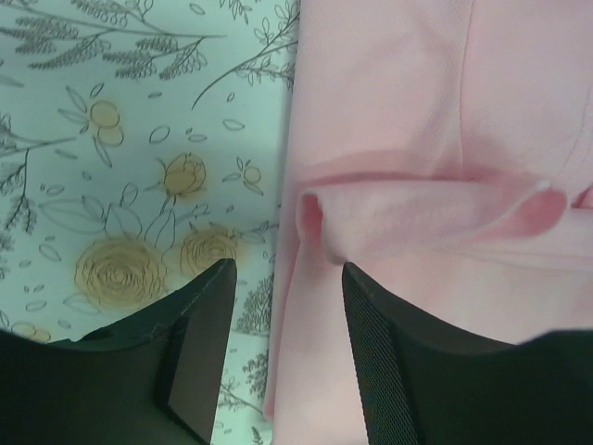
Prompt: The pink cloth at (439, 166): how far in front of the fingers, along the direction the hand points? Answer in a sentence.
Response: For the fingertips to be even with the pink cloth, the arm must advance 5.6 cm.

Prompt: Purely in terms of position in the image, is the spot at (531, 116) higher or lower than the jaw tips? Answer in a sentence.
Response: In the image, the spot at (531, 116) appears higher than the jaw tips.

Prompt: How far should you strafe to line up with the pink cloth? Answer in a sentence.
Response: Measured sideways from the fingers, the position of the pink cloth is 7.6 cm right.

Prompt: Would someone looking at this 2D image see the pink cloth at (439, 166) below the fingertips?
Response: No.

